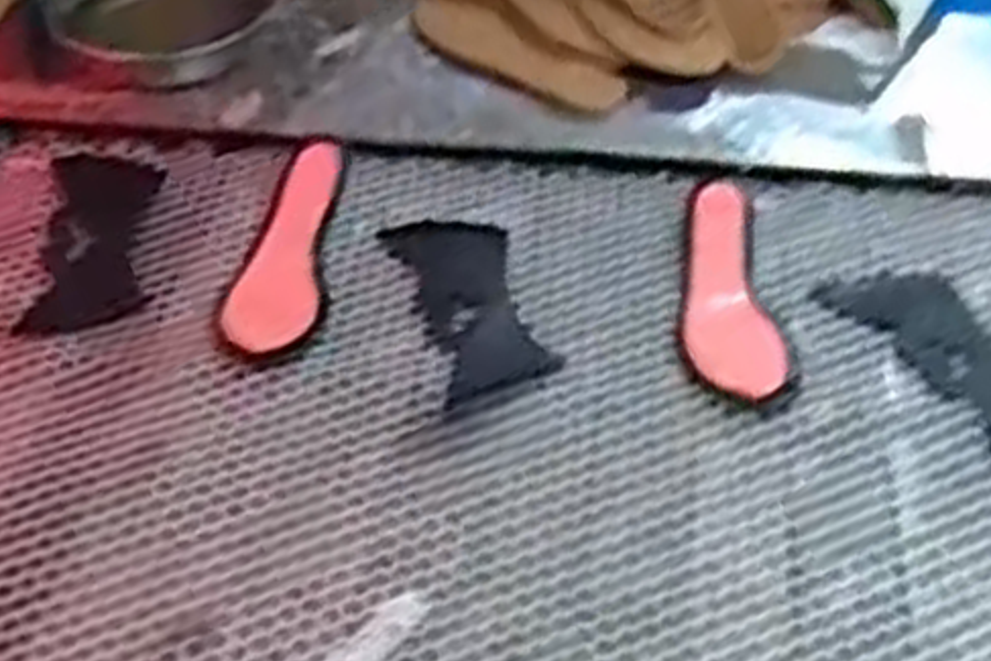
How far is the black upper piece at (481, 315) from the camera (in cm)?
114.7
